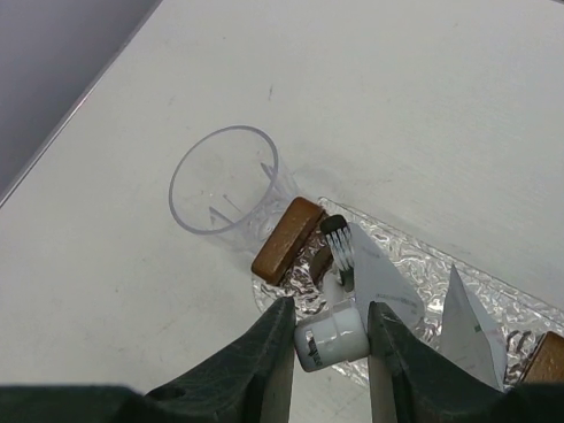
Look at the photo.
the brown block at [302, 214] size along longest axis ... 58 millimetres
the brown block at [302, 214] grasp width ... 20 millimetres
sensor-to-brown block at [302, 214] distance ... 291 millimetres
